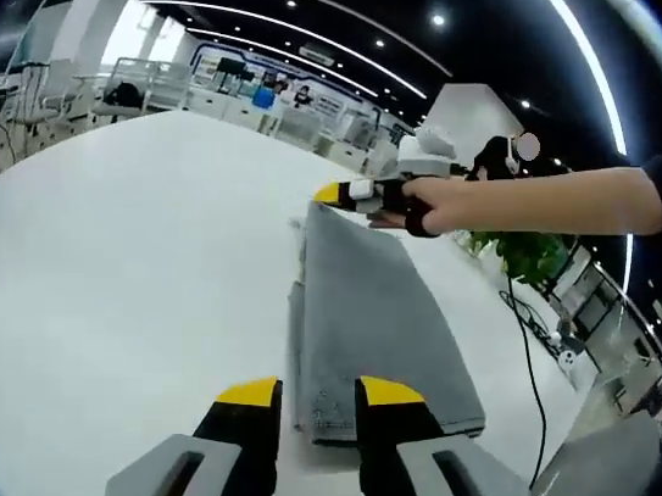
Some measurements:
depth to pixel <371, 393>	3.5 inches
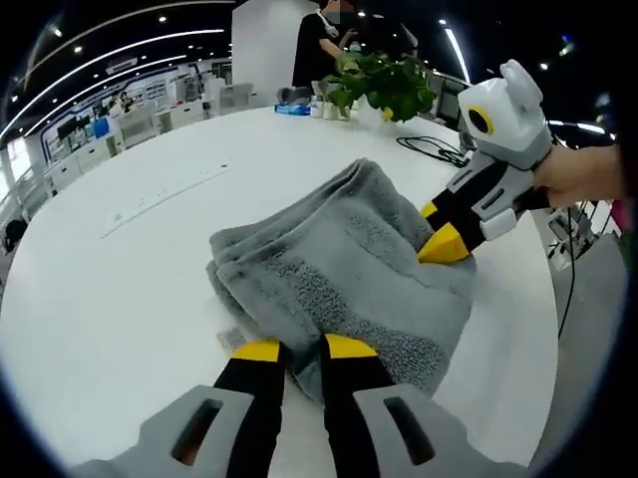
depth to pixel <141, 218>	8.6 inches
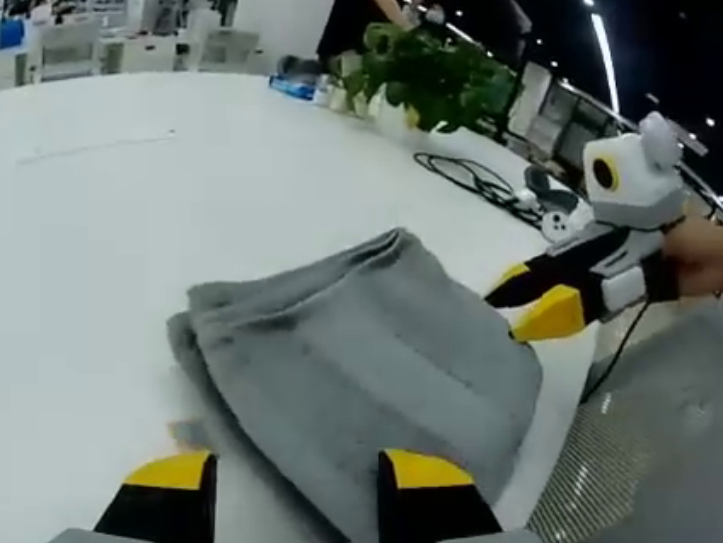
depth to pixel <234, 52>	92.5 inches
